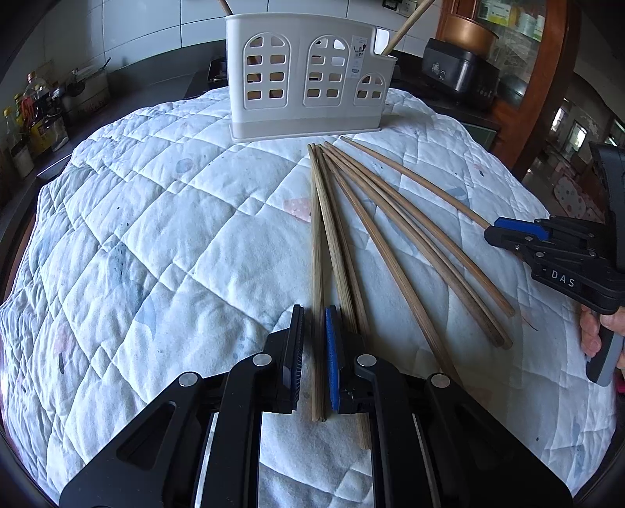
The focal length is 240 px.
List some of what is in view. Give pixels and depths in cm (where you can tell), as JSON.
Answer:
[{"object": "white quilted cloth", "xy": [156, 234], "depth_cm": 14.8}, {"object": "white utensil holder", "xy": [308, 74], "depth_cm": 19.2}, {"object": "copper pot", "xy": [466, 33]}]

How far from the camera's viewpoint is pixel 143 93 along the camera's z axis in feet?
1.615

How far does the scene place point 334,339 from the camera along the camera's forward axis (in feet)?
0.282

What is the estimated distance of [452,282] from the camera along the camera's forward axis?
0.471 feet

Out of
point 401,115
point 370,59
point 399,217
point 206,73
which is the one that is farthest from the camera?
point 206,73

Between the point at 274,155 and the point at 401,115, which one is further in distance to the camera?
the point at 401,115

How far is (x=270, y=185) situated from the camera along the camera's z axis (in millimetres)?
189

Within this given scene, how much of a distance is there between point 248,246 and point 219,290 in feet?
0.116

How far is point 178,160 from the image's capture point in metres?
0.206

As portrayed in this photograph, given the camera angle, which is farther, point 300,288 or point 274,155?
point 274,155

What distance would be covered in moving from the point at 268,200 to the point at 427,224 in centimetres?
12.5

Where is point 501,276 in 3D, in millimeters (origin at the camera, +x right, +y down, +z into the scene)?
(156, 20, 157)

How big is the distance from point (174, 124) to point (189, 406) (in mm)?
352

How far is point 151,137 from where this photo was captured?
24.1 cm

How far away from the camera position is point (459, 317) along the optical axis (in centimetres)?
13.2

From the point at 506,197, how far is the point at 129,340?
0.399 metres

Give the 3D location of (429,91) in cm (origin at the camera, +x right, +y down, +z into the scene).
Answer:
(42.8, -60.5, 67.7)

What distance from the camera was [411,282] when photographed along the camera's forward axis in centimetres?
14.5
